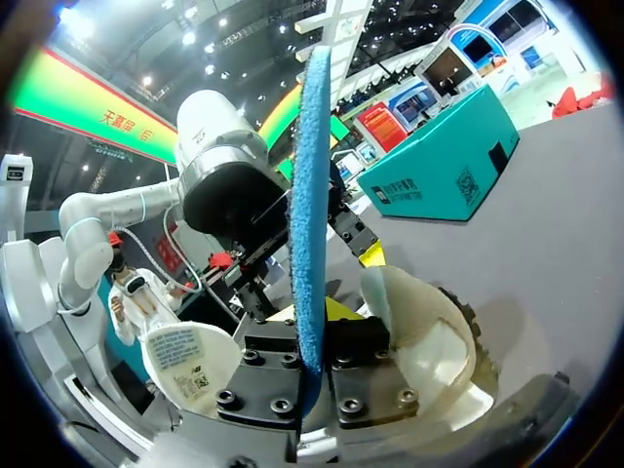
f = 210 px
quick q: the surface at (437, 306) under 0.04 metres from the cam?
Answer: no
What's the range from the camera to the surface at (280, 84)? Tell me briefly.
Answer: The surface at (280, 84) is at a depth of 612.2 centimetres.
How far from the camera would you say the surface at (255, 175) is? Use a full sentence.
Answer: From where the picture was taken, the surface at (255, 175) is about 13.9 centimetres away.
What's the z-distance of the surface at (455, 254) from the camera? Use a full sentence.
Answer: The z-distance from the camera to the surface at (455, 254) is 21.8 centimetres.
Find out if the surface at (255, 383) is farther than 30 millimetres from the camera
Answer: yes
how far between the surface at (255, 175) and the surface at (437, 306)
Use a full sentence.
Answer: The actual distance between the surface at (255, 175) and the surface at (437, 306) is close to 13.5 centimetres.
